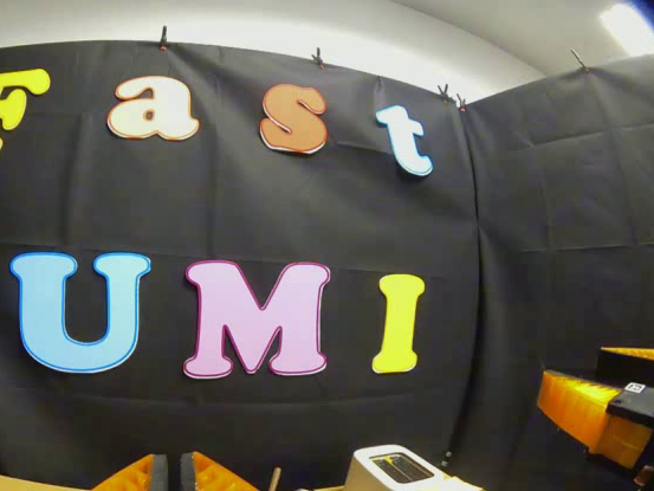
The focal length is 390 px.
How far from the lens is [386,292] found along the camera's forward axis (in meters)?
1.013

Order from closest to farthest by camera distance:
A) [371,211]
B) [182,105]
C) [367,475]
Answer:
[367,475] → [182,105] → [371,211]

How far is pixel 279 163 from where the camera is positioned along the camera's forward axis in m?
1.002

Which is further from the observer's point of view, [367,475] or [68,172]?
[68,172]

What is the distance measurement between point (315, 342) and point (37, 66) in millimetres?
1180

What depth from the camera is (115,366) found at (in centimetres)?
70.9

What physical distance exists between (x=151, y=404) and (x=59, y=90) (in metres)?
0.986

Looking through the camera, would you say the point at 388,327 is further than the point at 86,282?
Yes

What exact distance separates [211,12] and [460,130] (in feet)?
3.321

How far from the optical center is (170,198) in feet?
2.781

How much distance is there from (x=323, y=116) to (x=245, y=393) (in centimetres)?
90.9

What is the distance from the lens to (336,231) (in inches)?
40.50

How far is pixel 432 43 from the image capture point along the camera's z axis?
1686mm

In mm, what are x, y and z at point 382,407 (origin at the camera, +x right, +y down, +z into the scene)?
(186, 474, 946)

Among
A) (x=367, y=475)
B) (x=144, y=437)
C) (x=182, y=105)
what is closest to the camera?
(x=367, y=475)

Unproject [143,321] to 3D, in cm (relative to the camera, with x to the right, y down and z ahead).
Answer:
(-40.5, 19.5, 76.0)

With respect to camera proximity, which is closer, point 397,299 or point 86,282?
point 86,282

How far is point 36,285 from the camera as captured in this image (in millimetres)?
654

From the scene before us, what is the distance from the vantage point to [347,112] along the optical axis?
1.160 m

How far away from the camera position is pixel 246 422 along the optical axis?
820mm

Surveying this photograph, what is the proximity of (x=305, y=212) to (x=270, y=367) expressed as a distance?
0.455m

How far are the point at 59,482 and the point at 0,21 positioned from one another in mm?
1697

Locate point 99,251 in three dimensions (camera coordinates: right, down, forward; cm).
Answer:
(-50.7, 0.8, 74.3)
